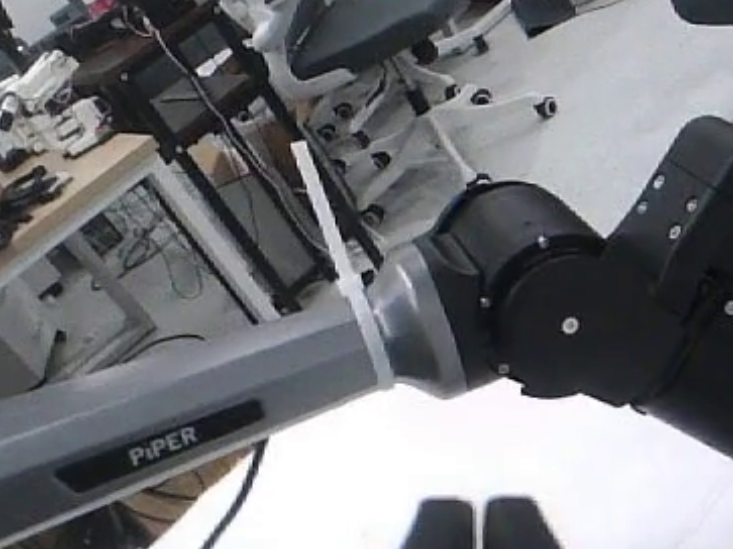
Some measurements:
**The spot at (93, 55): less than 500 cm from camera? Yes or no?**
yes

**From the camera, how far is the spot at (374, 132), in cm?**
331.7

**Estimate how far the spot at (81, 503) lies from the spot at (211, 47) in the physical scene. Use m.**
2.027

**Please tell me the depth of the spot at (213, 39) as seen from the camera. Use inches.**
88.9

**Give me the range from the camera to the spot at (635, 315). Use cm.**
33.6

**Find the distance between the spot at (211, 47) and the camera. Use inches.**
89.4

